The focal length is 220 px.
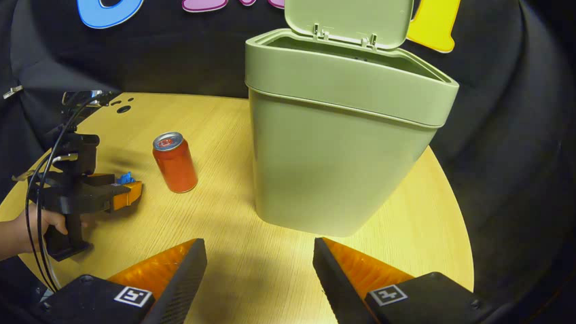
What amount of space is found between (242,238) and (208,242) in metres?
0.050

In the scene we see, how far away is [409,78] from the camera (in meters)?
0.130

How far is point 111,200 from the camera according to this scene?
0.215 metres

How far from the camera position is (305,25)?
265mm

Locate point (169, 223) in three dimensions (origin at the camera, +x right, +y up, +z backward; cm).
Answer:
(-18.8, -11.6, -30.5)

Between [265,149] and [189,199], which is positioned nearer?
[265,149]

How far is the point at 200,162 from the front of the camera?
426mm

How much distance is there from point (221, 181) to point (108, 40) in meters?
0.610

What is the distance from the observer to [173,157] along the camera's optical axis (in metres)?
0.300

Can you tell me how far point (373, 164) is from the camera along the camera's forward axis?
19.4cm

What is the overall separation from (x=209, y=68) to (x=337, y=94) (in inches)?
20.09

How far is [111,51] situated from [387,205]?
2.849 ft

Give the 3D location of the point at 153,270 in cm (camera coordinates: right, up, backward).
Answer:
(-7.0, -6.9, -8.8)

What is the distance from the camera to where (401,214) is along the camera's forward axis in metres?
0.340

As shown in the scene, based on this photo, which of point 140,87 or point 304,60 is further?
point 140,87

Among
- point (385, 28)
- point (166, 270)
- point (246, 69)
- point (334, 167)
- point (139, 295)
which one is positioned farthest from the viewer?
point (385, 28)

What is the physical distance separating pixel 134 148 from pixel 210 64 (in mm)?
324

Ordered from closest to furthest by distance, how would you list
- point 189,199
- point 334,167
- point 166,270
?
point 166,270, point 334,167, point 189,199

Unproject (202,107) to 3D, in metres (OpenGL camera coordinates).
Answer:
(-0.250, 0.183, -0.596)

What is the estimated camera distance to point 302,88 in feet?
0.508

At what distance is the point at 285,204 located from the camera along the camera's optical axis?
0.274m

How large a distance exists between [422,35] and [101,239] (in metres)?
0.791

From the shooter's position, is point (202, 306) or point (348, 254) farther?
point (202, 306)
